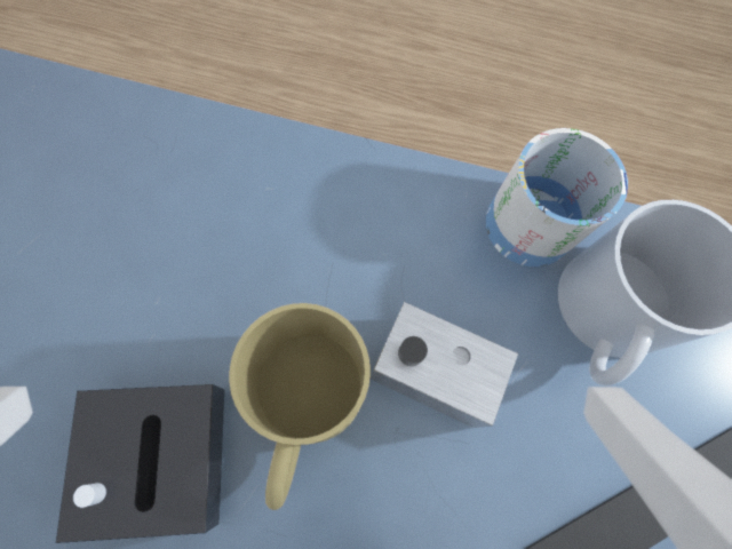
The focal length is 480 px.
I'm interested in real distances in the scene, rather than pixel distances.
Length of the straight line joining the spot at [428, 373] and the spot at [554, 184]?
19.3 cm
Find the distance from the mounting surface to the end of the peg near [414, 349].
1.3 cm
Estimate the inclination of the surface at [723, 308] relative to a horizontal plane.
90 deg
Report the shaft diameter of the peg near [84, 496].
1.1 cm
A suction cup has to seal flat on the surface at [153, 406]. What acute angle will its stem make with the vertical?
0 deg
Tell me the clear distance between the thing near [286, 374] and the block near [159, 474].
2.1 cm
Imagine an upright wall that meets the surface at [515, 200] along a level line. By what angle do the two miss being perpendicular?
90 deg
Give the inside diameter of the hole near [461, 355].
1.2 cm
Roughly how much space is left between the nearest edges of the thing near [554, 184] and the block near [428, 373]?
8.2 cm
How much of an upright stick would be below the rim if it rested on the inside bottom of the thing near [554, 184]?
7.6 cm
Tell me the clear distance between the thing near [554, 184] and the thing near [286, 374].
14.1 cm
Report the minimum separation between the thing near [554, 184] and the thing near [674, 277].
0.7 cm
